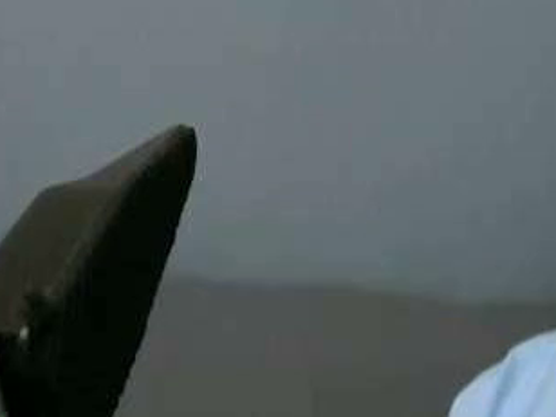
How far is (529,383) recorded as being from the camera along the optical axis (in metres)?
0.489

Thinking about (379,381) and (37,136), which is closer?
(379,381)

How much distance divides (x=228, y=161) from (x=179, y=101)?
80mm

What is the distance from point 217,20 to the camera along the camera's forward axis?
719mm

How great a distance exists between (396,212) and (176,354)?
0.298 m

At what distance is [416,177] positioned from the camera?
0.736m

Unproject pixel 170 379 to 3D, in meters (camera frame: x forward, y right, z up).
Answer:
(0.607, -0.101, -0.124)

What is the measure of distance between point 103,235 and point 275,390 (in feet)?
1.682

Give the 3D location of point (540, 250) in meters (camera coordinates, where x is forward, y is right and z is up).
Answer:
(0.741, 0.347, -0.043)

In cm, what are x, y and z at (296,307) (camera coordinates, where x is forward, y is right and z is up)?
(70.7, 2.5, -8.7)

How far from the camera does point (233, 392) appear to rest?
1.942 ft

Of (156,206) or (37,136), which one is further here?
(37,136)

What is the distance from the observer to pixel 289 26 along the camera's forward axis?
709mm

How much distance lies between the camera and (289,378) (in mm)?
607

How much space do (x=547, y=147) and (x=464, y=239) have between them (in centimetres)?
13.9

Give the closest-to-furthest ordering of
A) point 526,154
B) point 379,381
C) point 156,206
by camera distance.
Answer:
point 156,206
point 379,381
point 526,154

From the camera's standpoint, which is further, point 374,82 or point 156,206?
point 374,82

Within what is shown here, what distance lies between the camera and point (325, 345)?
65.1 centimetres

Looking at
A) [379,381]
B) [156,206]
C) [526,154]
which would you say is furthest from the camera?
[526,154]

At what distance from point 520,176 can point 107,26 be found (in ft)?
1.736

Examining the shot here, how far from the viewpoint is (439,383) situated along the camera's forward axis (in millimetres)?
601

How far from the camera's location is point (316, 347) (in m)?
0.646

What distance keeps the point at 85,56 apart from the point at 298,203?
0.947ft
